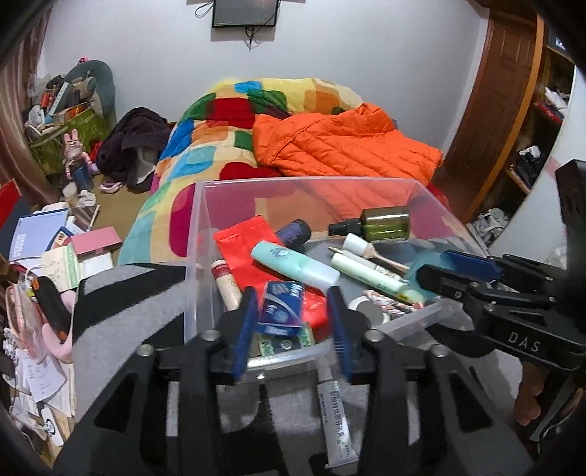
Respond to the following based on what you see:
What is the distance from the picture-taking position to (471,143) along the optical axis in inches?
60.46

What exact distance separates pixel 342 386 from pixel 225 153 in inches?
21.07

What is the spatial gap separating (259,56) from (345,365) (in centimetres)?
164.9

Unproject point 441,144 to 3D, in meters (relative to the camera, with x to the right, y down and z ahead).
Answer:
(1.609, -0.997, 1.905)

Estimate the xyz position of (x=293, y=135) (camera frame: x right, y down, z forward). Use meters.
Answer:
(0.000, -0.231, 0.482)

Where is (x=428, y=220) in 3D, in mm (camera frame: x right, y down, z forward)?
(163, -19, 236)

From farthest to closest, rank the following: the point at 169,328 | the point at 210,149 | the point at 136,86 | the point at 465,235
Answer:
the point at 136,86, the point at 210,149, the point at 465,235, the point at 169,328

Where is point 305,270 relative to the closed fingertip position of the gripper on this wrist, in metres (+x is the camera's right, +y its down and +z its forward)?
(0.009, -0.009, 0.036)

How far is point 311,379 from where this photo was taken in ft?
0.477

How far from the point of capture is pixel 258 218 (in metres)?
0.221

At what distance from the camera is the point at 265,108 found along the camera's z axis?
647 millimetres

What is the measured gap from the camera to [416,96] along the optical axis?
1468 millimetres

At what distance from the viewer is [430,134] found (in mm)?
1794

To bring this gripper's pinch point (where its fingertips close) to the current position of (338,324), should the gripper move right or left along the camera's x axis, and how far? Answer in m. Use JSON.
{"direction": "right", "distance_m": 0.019}

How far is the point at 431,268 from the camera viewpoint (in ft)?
0.443

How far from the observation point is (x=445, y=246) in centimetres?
21.4

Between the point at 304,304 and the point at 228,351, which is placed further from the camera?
the point at 304,304

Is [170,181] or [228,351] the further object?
[170,181]

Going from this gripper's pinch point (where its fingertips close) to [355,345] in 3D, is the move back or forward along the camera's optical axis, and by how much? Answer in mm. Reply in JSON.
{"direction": "back", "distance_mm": 57}

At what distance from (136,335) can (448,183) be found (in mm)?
2446

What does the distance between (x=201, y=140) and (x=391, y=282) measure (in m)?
0.586

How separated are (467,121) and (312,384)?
2487 mm

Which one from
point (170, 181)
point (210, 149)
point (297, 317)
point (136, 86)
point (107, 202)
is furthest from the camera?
point (136, 86)

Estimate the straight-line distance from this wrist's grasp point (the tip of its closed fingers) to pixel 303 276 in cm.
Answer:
3.6

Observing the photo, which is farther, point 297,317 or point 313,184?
point 313,184

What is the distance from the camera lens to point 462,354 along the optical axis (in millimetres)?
158

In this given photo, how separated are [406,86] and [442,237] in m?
1.883
